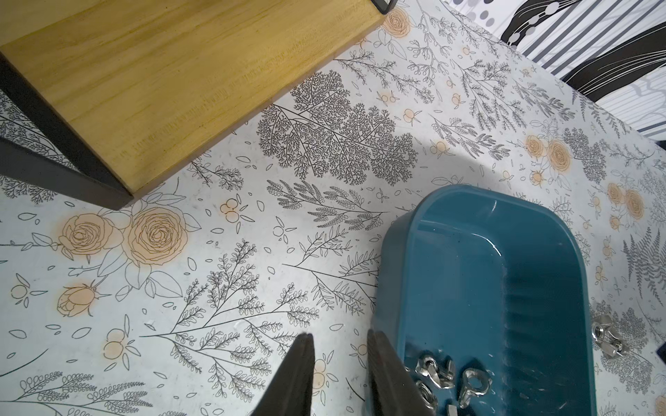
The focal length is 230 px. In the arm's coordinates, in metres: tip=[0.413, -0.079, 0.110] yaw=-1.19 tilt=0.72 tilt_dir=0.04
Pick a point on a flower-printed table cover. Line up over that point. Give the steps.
Flower-printed table cover: pixel (160, 298)
Going straight down, the gripper lands at: (301, 301)
Offset right in the image ~ -0.099 m
Offset up in the image ~ 0.006 m
Image right, in the arm's axes = (cos(yaw), sin(yaw)) = (cos(-1.19), sin(-1.19)) = (0.372, -0.928)
Image up, in the arm's axes = (-sin(yaw), cos(yaw)) = (0.928, 0.372)
Move = offset right * image right + offset up * image up = -0.099 * (0.372, -0.928) + 0.006 * (0.928, 0.372) = (-0.031, 0.094) m
New position = tip + move = (0.413, -0.079) + (-0.031, 0.094) = (0.382, 0.015) m
Length of the move = sqrt((-0.031)**2 + 0.094**2) = 0.099 m
Already lined up (within 0.02 m)? 0.099 >= 0.02, so no
